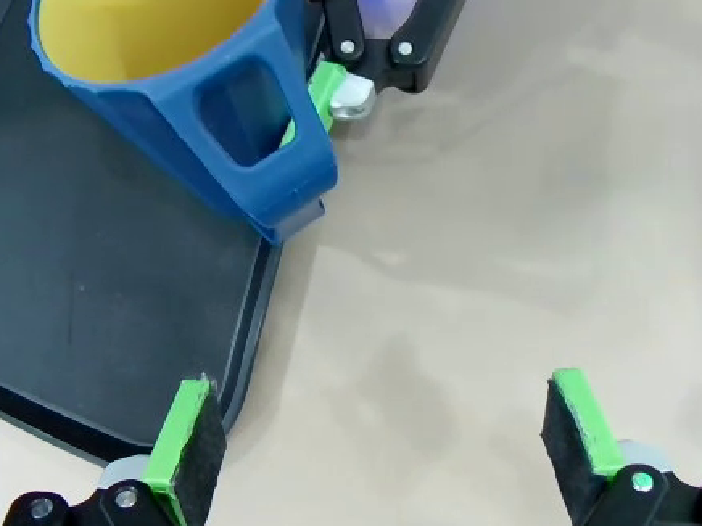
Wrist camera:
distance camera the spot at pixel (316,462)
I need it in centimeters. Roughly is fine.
26
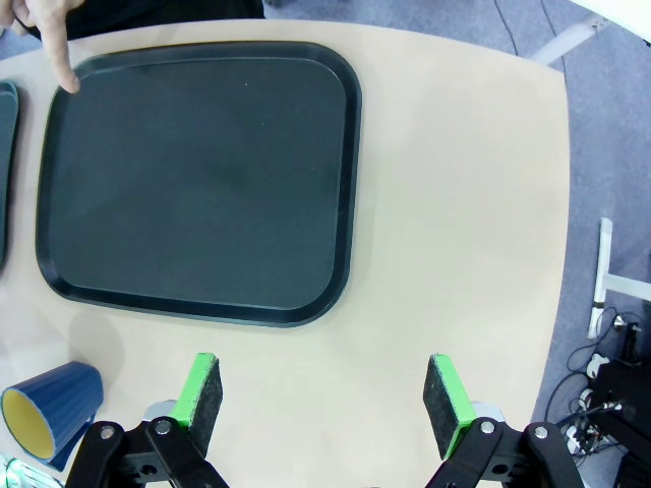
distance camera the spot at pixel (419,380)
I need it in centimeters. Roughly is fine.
35
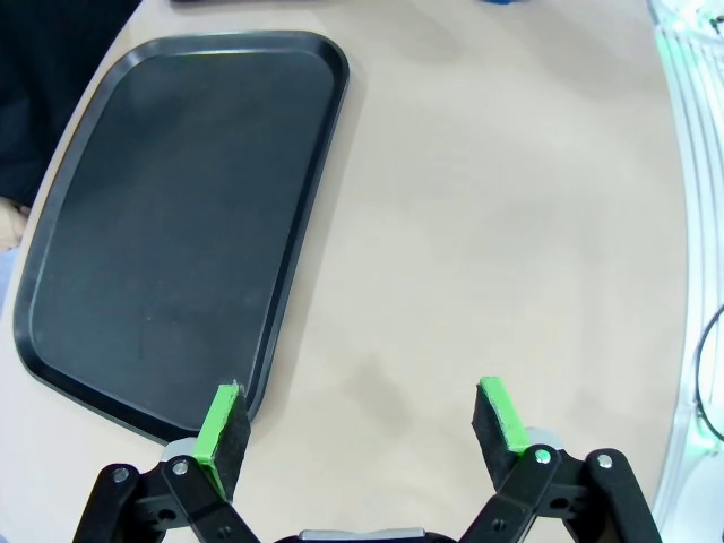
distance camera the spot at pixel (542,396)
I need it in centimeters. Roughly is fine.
25
